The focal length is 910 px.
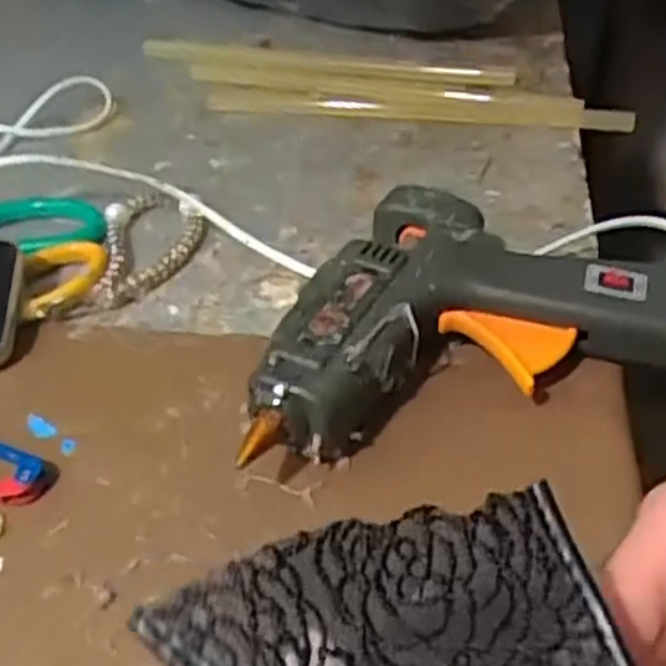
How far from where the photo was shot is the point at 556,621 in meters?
0.216

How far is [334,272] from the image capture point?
1.288 ft

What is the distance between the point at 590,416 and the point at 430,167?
0.216 metres

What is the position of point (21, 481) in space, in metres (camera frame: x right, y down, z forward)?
(-0.124, 0.059, 0.368)

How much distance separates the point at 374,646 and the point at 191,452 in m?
0.182

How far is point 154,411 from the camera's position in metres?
0.400

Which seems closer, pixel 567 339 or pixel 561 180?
pixel 567 339

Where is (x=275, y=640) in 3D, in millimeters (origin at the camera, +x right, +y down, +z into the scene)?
(-13, 71, 211)

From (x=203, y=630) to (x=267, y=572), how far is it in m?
0.019

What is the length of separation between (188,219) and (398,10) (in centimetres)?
24.5

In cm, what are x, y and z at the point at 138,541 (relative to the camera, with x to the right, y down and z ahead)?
(-7.3, 7.9, 34.8)

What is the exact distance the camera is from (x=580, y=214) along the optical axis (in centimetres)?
49.4

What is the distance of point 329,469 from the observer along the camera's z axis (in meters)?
0.366

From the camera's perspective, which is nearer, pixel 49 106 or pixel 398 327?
pixel 398 327

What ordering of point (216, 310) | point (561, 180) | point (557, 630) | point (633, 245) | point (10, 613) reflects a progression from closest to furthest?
point (557, 630) → point (10, 613) → point (216, 310) → point (561, 180) → point (633, 245)

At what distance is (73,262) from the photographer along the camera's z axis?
482 millimetres

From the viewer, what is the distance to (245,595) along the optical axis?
0.701 feet

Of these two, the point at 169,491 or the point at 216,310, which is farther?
the point at 216,310

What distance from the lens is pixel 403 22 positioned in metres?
0.644

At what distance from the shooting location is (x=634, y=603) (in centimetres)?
24.2

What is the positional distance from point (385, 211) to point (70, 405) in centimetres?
17.3

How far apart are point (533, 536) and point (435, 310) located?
18.2 centimetres

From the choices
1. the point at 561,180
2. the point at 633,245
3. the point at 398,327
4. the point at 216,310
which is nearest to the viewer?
the point at 398,327
